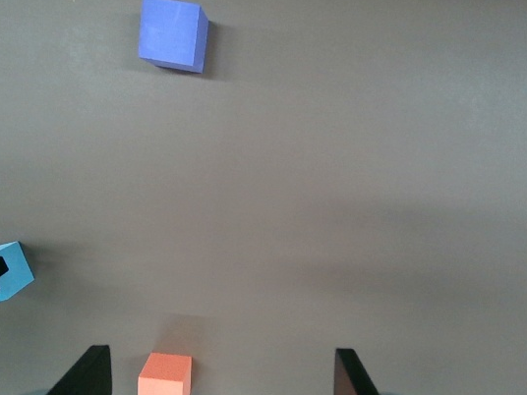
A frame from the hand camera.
A person stands across from the camera looking straight at it. To that person, is the blue block located at x=6, y=270 on the left or right side of the purple block located at x=172, y=33? right
During a right-to-left gripper sweep in the camera's view, is the orange block located at x=165, y=386 reached before or after the gripper's present spot? after
Suppose something hits the blue block located at x=6, y=270 on the side next to the purple block located at x=172, y=33. Does the blue block located at x=6, y=270 move right or left in the image? left
Sweeping right in the camera image, does the gripper travel away from or toward the orange block located at x=165, y=386? away from
